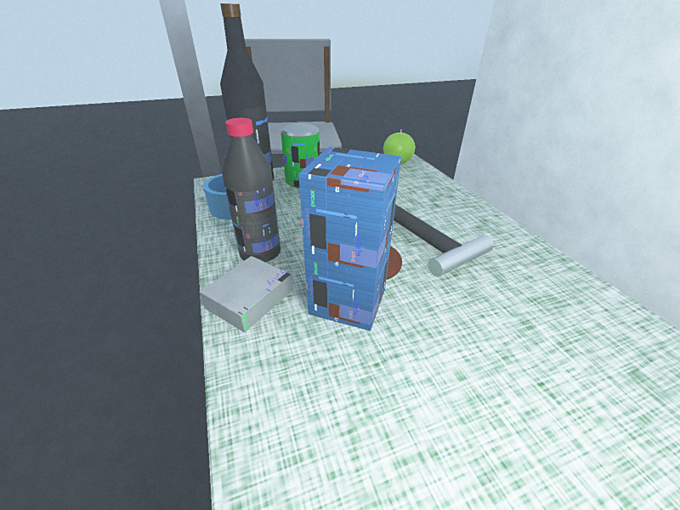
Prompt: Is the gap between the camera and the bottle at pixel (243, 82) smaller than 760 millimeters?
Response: yep

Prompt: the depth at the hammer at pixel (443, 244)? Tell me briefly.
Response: About 496 millimeters from the camera.

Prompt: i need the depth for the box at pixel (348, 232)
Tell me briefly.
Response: Maybe 318 millimeters.

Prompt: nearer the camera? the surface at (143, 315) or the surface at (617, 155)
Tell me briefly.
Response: The surface at (617, 155) is nearer.

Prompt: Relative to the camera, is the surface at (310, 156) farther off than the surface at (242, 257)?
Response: yep

